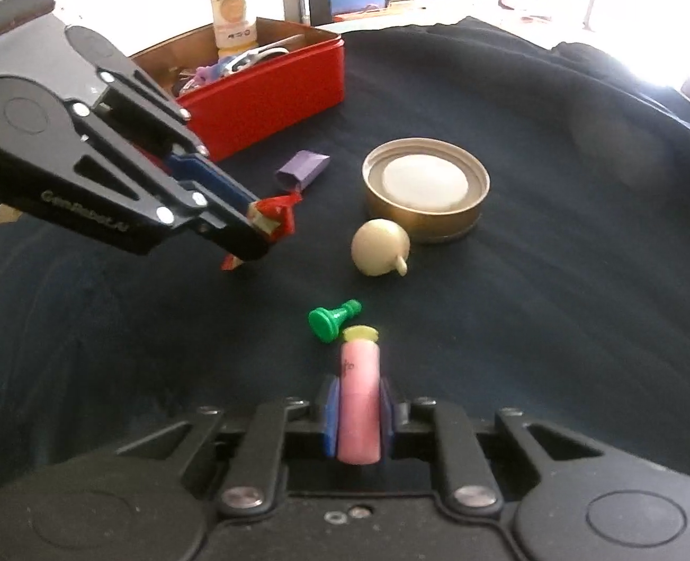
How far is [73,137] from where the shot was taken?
100 millimetres

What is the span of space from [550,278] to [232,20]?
0.367 meters

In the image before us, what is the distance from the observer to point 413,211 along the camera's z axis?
201mm

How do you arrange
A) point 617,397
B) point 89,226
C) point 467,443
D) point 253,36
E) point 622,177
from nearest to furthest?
point 467,443
point 89,226
point 617,397
point 622,177
point 253,36

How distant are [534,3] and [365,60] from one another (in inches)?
153.47

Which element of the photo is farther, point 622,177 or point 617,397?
point 622,177

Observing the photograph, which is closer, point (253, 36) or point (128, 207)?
point (128, 207)

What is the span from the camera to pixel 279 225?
184 millimetres

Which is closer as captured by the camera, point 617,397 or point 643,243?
point 617,397

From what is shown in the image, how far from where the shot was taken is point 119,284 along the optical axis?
21.2cm

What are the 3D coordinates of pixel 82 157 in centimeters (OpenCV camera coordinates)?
(-8.2, -3.9, 9.9)

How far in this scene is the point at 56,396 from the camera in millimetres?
166

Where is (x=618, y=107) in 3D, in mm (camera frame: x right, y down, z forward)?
(239, -156, 262)

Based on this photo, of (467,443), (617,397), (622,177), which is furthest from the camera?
(622,177)

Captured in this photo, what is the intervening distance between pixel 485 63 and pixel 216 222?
1.042 ft

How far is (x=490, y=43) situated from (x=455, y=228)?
0.368 meters

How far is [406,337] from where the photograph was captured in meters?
0.187

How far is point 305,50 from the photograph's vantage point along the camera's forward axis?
0.878 feet

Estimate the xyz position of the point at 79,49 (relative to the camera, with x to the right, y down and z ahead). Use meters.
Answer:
(-0.119, -0.104, 0.124)

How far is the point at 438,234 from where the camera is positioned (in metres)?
0.210

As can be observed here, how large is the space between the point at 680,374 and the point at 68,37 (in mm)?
355

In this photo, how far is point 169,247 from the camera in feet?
0.754

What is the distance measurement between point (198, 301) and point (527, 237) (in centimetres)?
19.6
